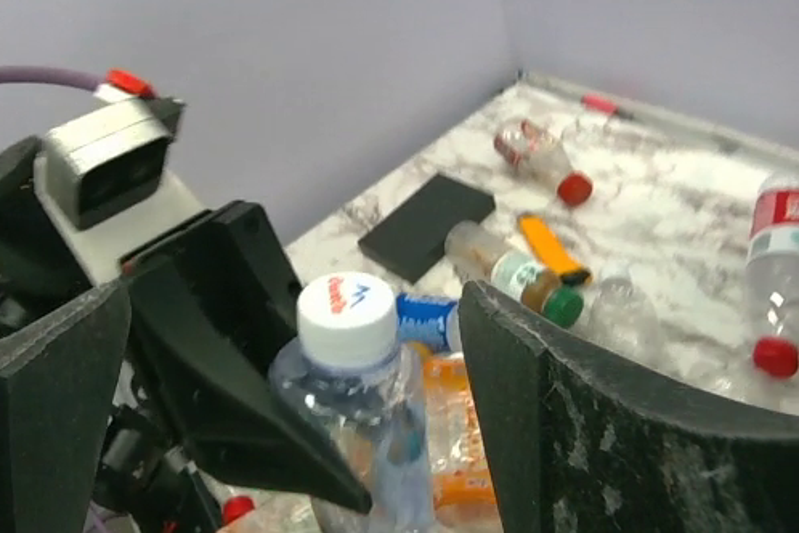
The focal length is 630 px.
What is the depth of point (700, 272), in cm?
64.6
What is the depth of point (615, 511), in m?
0.072
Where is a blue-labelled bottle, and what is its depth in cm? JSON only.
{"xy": [345, 373], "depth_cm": 20.1}
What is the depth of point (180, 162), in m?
0.833
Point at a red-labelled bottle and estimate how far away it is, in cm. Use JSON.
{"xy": [527, 145], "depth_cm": 81.6}
